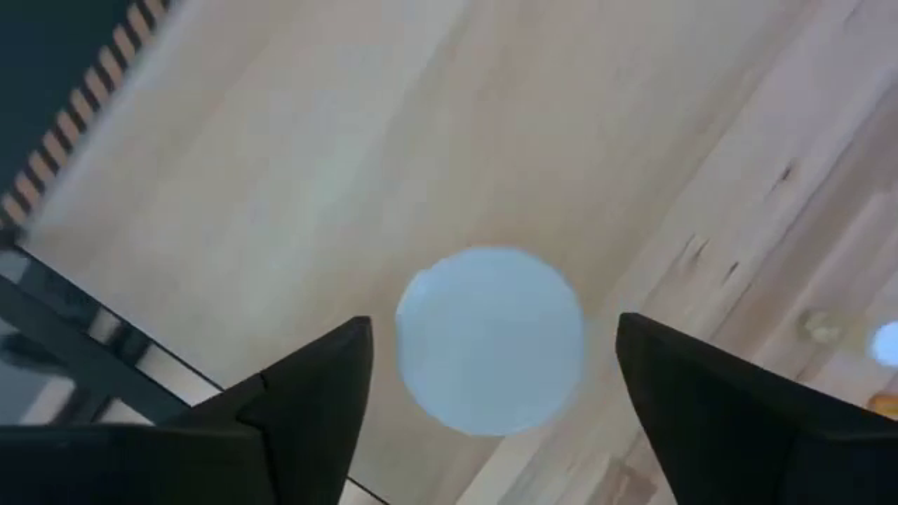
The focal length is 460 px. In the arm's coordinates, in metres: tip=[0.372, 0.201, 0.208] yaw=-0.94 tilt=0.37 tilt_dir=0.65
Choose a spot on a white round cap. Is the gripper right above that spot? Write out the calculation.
White round cap: pixel (487, 313)
Going straight down, the gripper lands at: (495, 336)
Offset right in the picture ≈ -0.002 m
Offset up in the picture ≈ 0.005 m
Picture right, in the arm's axes = (cos(yaw), sin(yaw)) = (cos(-0.94), sin(-0.94)) = (0.590, -0.808)
Picture up, in the arm's axes = (-sin(yaw), cos(yaw)) = (0.808, 0.590)
Move = offset right * picture right + offset up * picture up = -0.002 * (0.590, -0.808) + 0.005 * (0.808, 0.590) = (0.003, 0.005) m
Target = tip + move = (0.372, 0.201) + (0.003, 0.005) = (0.375, 0.206) m
Distance to move = sqrt(0.003^2 + 0.005^2) = 0.006 m
Lined up (within 0.02 m)? 0.006 < 0.02, so yes
